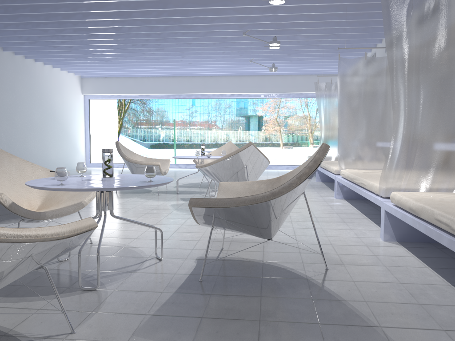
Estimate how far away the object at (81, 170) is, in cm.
252.4
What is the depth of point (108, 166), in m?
2.260
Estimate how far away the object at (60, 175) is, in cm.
205.4
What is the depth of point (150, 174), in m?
2.208
